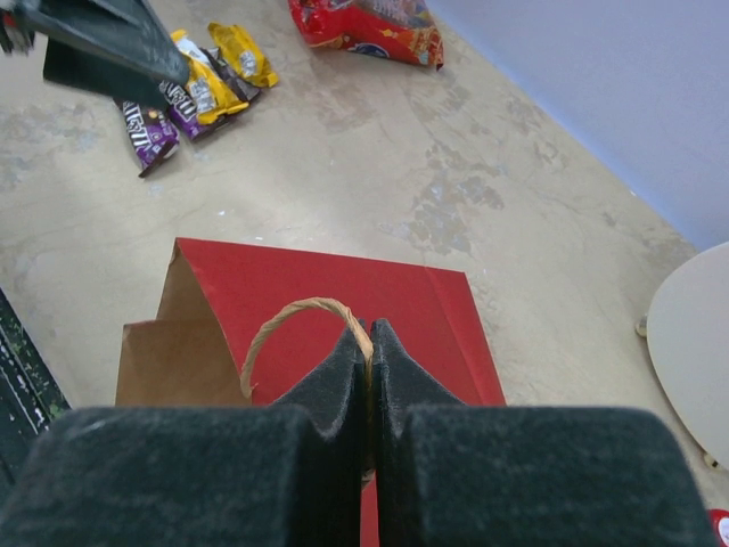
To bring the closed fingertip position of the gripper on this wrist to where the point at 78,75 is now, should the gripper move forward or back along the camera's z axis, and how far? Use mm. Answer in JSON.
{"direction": "forward", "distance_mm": 159}

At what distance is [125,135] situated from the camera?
540 millimetres

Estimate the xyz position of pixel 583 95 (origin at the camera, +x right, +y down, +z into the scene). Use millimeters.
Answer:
(296, -258, 620)

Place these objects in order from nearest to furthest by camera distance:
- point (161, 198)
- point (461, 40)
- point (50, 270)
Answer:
point (50, 270) < point (161, 198) < point (461, 40)

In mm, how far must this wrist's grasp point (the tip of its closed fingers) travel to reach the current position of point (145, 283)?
399

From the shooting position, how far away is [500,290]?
52.6 centimetres

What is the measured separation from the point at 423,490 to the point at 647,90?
676mm

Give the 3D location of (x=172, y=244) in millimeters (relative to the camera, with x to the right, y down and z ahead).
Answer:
(-221, -39, 492)

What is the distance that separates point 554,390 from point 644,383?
0.367 feet

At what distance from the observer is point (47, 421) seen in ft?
1.321

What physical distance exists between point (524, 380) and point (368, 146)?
346 mm

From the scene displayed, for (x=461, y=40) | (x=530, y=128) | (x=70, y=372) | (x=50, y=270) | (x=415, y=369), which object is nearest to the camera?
(x=415, y=369)

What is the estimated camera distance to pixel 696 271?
417 mm

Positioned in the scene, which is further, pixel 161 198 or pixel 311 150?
pixel 311 150

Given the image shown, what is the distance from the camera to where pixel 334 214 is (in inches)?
21.09

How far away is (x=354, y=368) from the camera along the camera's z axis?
0.098 m

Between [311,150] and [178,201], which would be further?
[311,150]

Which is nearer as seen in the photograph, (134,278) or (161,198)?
(134,278)

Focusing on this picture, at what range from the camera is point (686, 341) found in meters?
0.445

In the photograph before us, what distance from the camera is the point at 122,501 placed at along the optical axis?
0.030 m

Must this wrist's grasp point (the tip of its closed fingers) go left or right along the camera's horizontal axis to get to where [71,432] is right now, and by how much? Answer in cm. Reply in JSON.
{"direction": "left", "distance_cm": 2.2}

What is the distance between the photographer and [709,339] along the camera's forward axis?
0.420 meters

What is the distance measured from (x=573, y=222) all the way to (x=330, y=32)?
1.327 feet

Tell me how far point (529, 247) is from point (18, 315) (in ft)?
1.845

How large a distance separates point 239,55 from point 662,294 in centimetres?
57.9

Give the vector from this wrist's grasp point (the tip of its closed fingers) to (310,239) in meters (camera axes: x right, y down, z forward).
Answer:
(-0.070, -0.062, 0.368)

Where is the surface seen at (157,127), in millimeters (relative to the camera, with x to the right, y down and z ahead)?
(-253, -180, 523)
